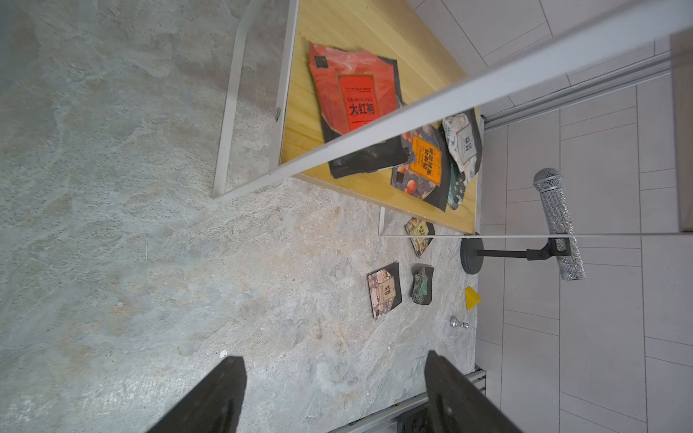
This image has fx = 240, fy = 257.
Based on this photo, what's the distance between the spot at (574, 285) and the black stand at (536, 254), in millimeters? 149mm.
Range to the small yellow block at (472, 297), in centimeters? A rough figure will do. 64cm.
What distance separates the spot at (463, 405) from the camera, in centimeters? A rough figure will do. 7cm.
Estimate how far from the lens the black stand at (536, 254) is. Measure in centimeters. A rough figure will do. 55cm.
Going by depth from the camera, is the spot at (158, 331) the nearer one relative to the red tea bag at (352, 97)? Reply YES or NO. NO.
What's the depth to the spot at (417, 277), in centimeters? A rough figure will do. 49cm.
